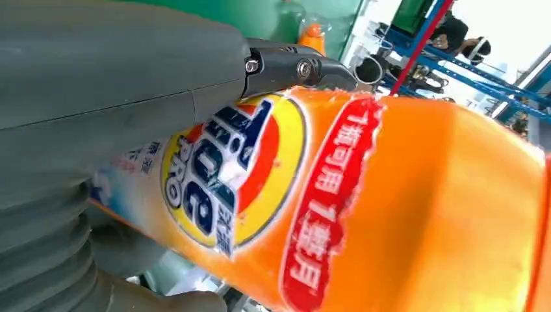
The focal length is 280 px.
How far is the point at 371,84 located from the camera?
992 mm

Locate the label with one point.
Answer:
(240, 169)

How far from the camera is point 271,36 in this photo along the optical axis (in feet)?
1.633
